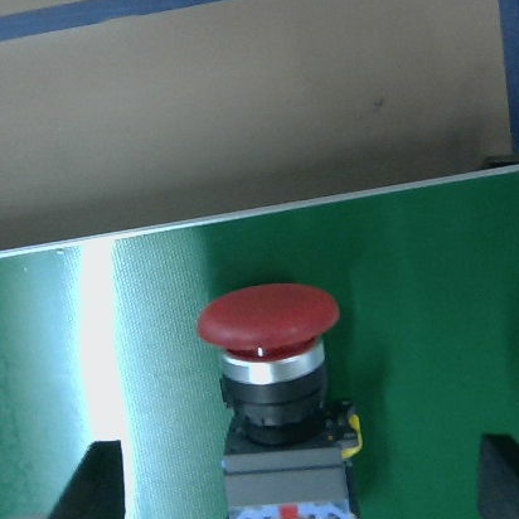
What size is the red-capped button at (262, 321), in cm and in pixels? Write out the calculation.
Physical span ~ 4.0 cm
Edge pixels: (198, 321), (336, 321)
Span in the image = 336 - 198 = 138 px
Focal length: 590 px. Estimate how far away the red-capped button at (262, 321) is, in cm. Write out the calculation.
Depth = focal length * physical span / span in the image = 590 * 4.0 / 138 = 17.1 cm
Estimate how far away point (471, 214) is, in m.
0.172
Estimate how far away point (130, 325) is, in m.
0.190
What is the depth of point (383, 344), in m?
0.182
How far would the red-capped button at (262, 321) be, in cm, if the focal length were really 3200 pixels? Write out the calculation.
Depth = focal length * physical span / span in the image = 3200 * 4.0 / 138 = 92.8 cm
